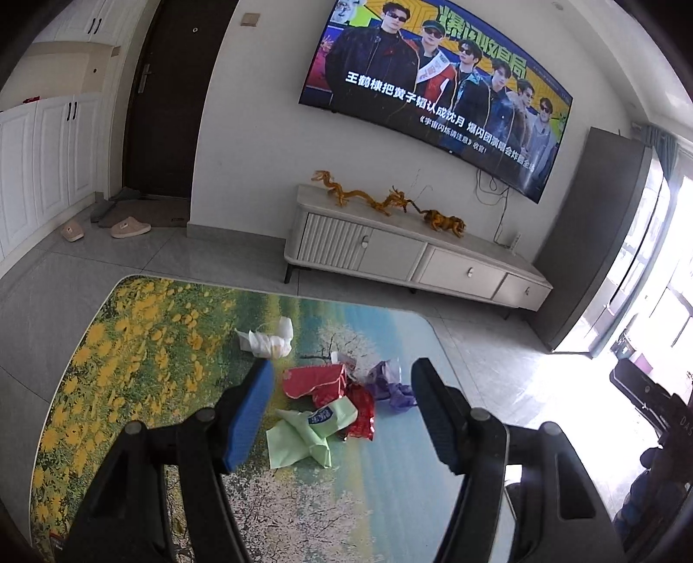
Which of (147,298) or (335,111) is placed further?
(335,111)

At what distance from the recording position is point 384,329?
1.458ft

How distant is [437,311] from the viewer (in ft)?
4.799

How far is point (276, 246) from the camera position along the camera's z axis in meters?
1.440

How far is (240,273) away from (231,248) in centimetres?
24.4

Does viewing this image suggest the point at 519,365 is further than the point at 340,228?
Yes

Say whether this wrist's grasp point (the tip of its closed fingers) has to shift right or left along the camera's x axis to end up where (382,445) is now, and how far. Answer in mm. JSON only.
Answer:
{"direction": "right", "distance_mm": 46}

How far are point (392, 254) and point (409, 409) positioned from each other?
3.190 feet

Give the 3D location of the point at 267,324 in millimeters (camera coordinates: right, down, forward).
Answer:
(-111, 49, 378)

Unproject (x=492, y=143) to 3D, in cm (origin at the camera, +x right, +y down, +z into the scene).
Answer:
(80.7, -80.2, 110.8)

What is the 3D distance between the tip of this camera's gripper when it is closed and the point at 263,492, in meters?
0.186

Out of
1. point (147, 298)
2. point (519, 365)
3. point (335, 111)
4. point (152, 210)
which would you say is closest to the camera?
point (147, 298)

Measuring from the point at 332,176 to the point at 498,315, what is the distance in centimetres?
146.0

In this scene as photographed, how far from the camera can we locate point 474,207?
1424mm

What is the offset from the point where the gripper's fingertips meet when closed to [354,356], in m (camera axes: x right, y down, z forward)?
(0.016, 0.059, 0.247)

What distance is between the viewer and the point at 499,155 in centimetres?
115.1

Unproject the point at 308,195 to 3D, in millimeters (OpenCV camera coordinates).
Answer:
(-155, -425, 1126)

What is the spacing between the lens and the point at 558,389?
1172 millimetres

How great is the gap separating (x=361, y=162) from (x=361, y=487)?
128.6 centimetres

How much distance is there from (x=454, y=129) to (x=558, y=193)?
111.7cm

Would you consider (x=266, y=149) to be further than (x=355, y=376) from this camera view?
Yes

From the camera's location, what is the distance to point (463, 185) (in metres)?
1.331

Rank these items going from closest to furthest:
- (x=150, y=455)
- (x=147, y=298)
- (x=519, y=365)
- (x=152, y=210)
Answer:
1. (x=150, y=455)
2. (x=147, y=298)
3. (x=519, y=365)
4. (x=152, y=210)

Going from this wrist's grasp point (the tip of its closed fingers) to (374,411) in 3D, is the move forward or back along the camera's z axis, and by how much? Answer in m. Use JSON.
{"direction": "forward", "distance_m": 0.149}

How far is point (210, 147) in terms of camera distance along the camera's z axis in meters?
1.077

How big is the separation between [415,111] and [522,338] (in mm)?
1569

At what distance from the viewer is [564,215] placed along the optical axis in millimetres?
1443
